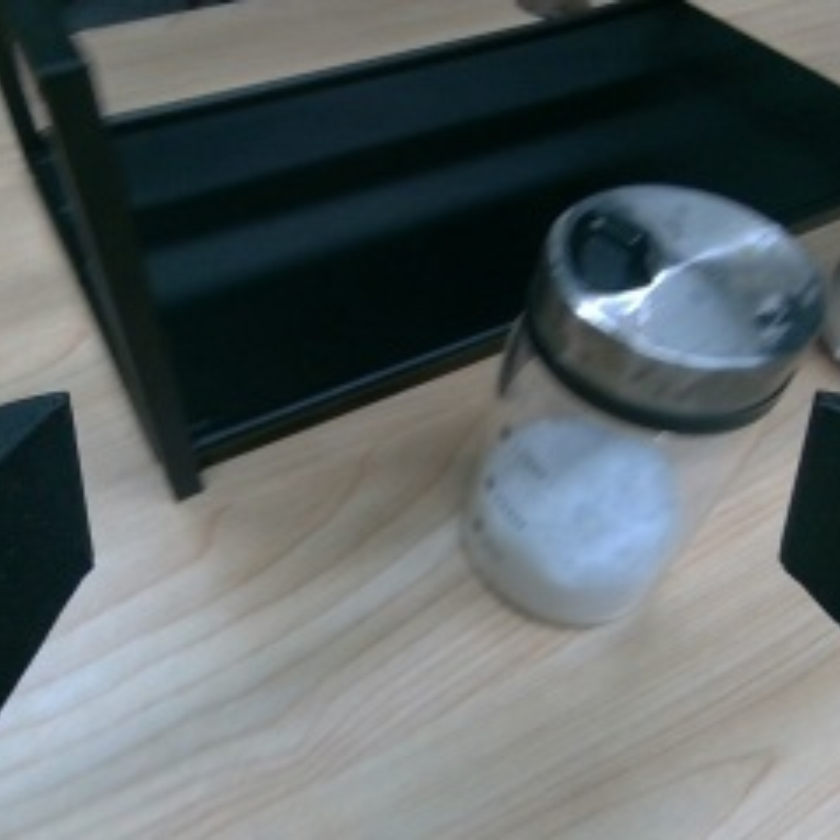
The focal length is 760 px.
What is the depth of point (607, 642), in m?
0.201
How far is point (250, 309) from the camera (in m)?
0.271
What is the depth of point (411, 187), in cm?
32.6
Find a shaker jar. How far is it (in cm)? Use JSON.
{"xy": [617, 365], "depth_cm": 15.3}
